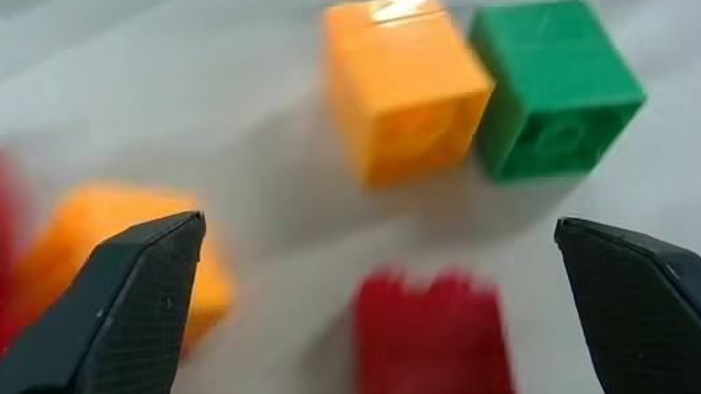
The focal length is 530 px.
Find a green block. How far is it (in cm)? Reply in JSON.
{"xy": [567, 95], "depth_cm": 13.8}
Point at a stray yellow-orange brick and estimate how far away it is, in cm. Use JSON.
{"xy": [407, 85], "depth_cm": 13.8}
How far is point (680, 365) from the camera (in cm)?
6.7
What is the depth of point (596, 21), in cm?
15.4
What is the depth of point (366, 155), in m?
0.145
